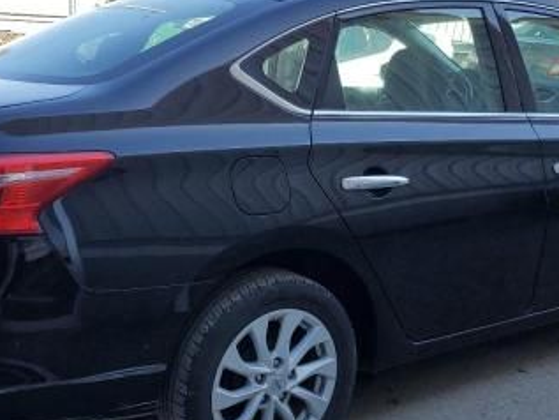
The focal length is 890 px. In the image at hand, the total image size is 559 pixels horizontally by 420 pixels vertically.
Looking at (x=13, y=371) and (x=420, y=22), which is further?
(x=420, y=22)

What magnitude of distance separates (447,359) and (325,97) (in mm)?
1600

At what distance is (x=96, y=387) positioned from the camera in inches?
102

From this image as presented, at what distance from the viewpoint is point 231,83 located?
282 centimetres

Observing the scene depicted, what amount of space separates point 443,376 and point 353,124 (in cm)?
138

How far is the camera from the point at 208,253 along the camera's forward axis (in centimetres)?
266

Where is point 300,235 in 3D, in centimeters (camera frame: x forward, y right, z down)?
(285, 7, 8)

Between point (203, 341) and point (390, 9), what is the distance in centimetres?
142

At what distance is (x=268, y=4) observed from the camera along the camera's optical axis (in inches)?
123

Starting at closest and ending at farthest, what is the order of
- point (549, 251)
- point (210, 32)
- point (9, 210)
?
point (9, 210)
point (210, 32)
point (549, 251)

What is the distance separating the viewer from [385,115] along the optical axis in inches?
123

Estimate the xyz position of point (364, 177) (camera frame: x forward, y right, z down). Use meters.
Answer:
(2.99, 0.29, -0.11)

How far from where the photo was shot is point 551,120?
11.8 feet

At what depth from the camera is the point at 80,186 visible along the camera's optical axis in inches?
97.6

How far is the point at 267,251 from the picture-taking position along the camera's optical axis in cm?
280

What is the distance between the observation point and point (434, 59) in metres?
3.38

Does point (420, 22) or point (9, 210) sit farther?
point (420, 22)

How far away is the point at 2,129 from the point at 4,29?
17422mm

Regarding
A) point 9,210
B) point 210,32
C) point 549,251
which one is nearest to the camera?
point 9,210

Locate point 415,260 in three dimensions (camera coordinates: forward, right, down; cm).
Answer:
(317, 49, 18)

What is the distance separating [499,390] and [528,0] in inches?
64.5

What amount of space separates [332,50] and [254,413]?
125 centimetres

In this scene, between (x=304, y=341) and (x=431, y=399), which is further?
(x=431, y=399)
